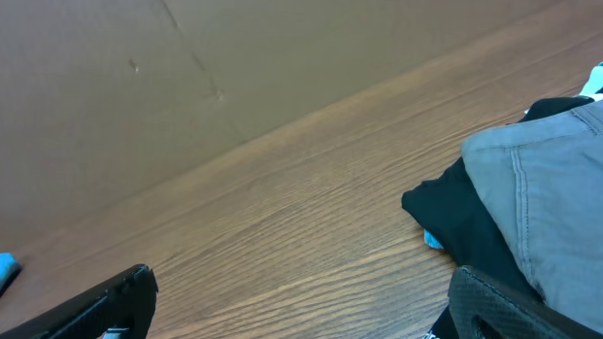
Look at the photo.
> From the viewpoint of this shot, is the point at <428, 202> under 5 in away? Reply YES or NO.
NO
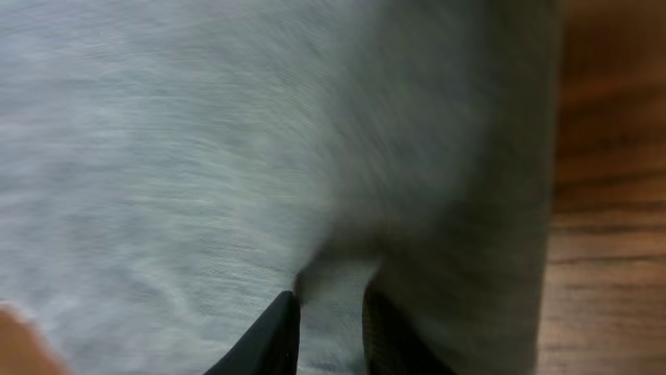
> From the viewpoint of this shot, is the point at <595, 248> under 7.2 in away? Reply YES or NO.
YES
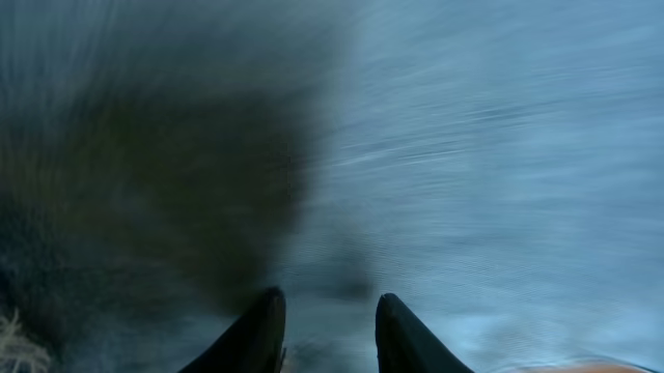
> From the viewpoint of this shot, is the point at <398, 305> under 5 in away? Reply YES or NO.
YES
